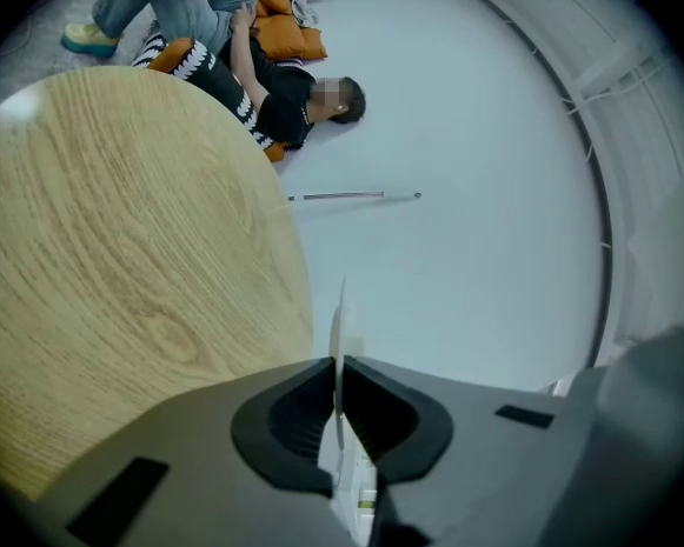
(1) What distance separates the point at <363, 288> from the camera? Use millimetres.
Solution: 784mm
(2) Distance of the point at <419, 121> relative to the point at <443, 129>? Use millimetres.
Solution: 121mm
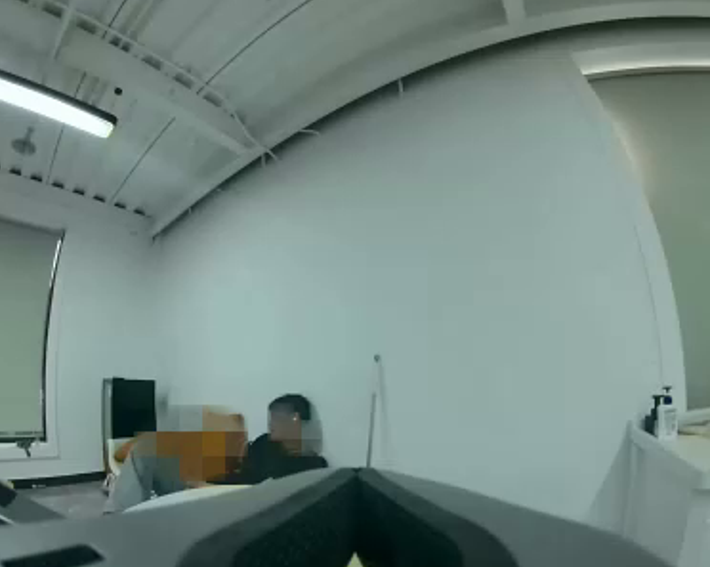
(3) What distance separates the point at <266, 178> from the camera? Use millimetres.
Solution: 2097mm
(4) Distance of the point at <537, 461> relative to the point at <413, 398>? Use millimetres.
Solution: 547mm
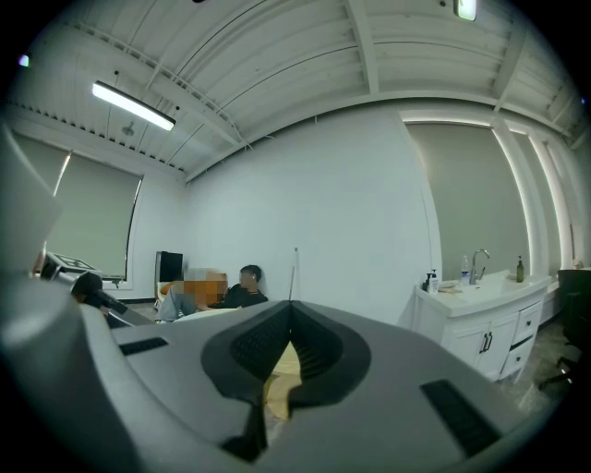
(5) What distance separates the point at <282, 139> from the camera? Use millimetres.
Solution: 1605mm
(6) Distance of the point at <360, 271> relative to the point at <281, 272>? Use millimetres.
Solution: 721mm
